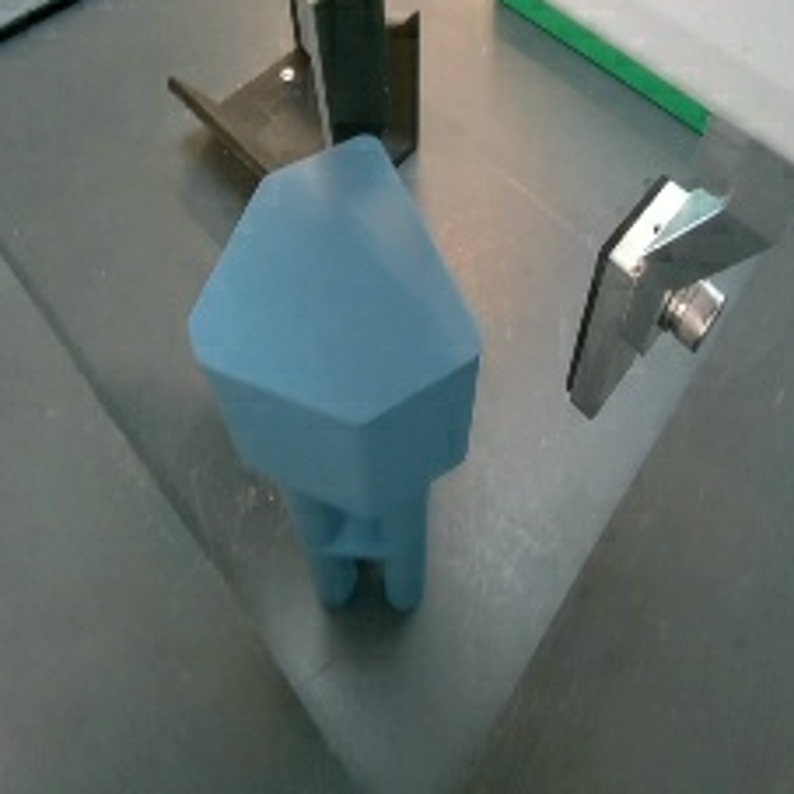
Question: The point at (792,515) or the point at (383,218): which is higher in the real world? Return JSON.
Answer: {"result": "point at (383,218)"}

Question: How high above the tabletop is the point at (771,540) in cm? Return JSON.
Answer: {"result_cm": 6.2}

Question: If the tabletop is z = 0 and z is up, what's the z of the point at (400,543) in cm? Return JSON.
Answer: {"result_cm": 6.1}

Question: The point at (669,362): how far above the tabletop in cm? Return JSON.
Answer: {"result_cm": 0.0}

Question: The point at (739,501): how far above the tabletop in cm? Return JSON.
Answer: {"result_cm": 4.9}

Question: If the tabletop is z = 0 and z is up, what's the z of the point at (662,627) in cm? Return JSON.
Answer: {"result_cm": 4.5}

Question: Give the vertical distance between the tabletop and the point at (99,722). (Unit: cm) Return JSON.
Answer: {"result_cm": 5.5}

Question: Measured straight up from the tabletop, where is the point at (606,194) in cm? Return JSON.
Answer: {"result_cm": 0.0}

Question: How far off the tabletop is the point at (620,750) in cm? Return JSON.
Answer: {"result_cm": 5.0}

